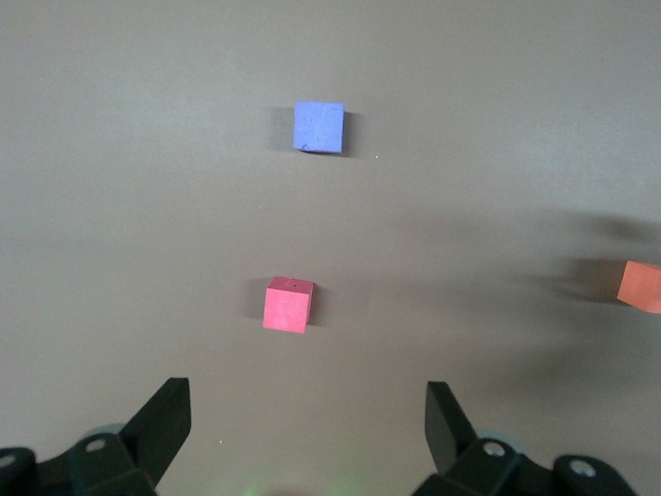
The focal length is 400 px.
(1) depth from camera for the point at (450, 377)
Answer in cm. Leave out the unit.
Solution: 62.9
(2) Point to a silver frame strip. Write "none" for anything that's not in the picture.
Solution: none
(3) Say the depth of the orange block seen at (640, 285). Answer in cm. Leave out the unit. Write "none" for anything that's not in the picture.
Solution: 55.0
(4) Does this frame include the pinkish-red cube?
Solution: yes
